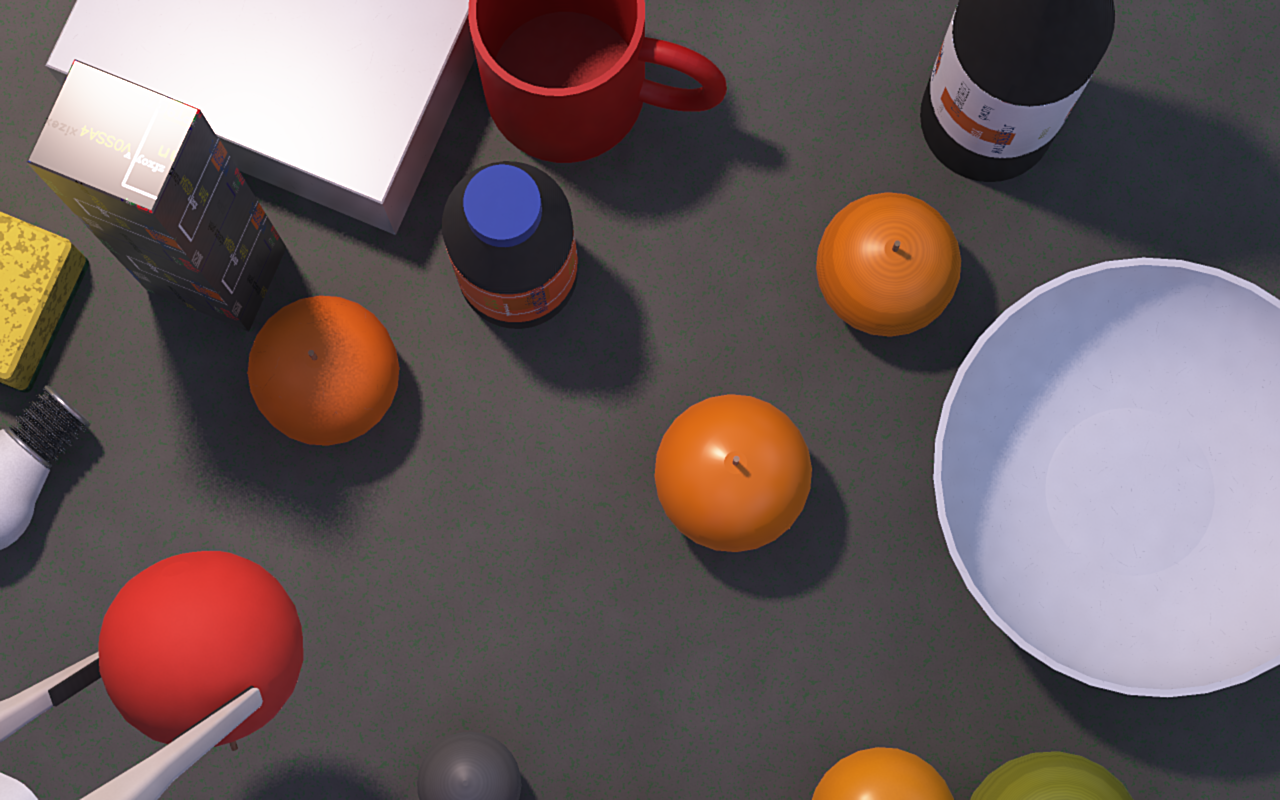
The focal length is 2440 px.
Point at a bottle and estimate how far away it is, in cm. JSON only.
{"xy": [511, 244], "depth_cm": 95.7}
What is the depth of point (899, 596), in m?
1.042
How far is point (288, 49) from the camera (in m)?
1.026
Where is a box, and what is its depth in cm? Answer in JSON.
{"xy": [159, 193], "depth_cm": 85.6}
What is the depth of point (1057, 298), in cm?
102.1
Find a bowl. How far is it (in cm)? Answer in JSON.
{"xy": [1123, 476], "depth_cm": 104.6}
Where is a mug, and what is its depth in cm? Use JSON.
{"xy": [574, 59], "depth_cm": 107.9}
